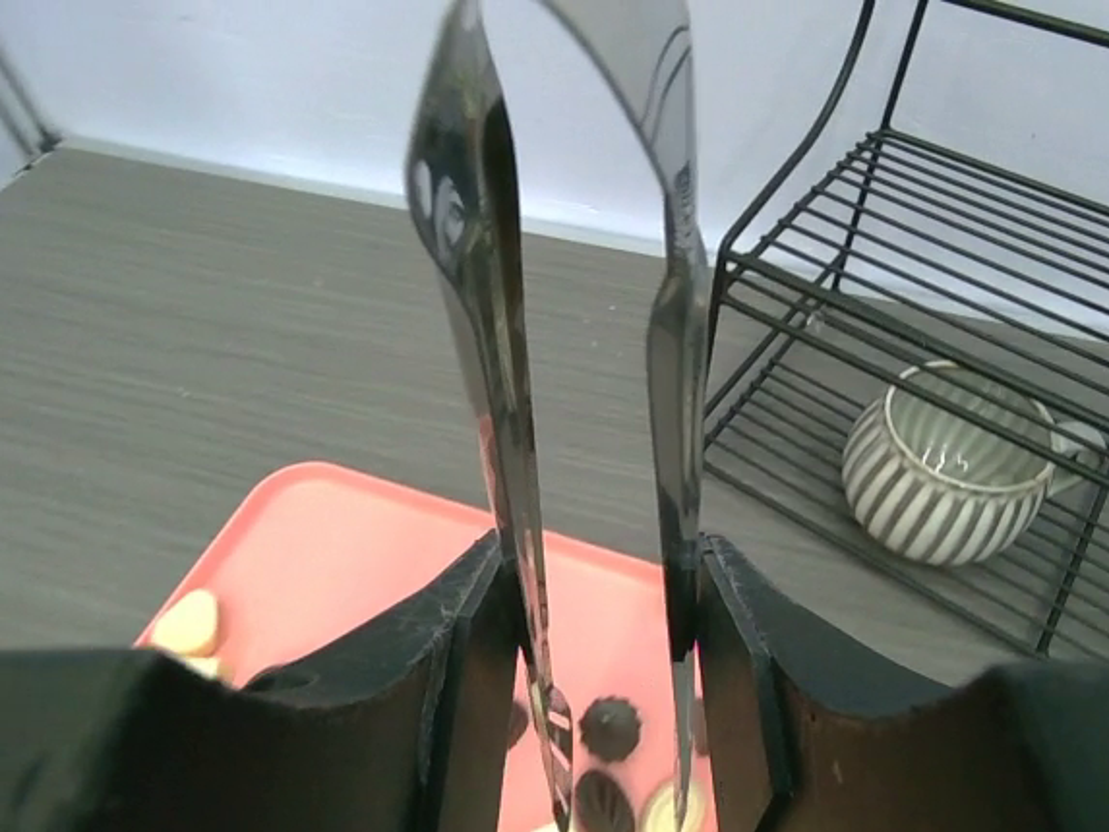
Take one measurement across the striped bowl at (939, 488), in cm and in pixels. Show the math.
Actual size ≈ 9.5 cm
Opposite edges: (854, 424), (1036, 510)
Apparent size = √((1036 − 854)² + (510 − 424)²) = 201 px
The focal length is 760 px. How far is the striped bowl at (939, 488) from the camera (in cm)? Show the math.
Depth = focal length × actual size / apparent size = 760 × 9.5 / 201 = 35.9 cm
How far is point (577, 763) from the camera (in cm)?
35.5
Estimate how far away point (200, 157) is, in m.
0.686
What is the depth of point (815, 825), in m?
0.064
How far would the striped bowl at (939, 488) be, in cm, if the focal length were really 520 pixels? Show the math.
Depth = focal length × actual size / apparent size = 520 × 9.5 / 201 = 24.6 cm
